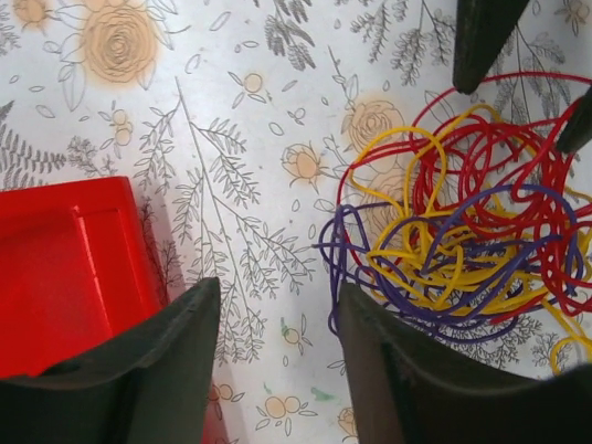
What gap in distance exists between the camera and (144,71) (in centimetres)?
22.7

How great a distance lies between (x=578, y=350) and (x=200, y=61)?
233 mm

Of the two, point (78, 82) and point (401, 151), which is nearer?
point (401, 151)

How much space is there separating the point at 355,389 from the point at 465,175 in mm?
129

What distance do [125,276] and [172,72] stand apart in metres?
0.11

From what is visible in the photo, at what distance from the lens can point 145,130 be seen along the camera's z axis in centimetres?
23.0

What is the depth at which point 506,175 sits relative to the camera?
0.667ft

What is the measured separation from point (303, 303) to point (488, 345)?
0.09m

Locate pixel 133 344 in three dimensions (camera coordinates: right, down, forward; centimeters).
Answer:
(-3.3, 2.5, 8.6)

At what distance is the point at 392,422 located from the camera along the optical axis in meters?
0.08

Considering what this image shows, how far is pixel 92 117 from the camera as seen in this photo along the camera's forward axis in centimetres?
23.4

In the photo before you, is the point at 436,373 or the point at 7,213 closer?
the point at 436,373

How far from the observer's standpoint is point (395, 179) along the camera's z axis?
0.695 feet

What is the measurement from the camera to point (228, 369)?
9.31 inches

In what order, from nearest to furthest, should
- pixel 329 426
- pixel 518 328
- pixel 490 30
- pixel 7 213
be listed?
pixel 490 30 < pixel 7 213 < pixel 518 328 < pixel 329 426

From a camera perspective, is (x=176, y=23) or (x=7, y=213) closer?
(x=7, y=213)

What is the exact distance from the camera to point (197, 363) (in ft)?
0.36

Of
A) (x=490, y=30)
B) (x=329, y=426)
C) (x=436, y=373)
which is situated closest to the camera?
(x=436, y=373)

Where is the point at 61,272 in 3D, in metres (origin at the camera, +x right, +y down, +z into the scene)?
(-0.136, 0.029, 0.245)

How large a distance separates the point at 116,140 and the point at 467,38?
0.589ft

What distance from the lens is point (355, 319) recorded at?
11.3 centimetres

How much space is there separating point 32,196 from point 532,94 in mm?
224

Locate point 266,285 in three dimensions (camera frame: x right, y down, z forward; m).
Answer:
(-0.016, 0.034, 0.228)
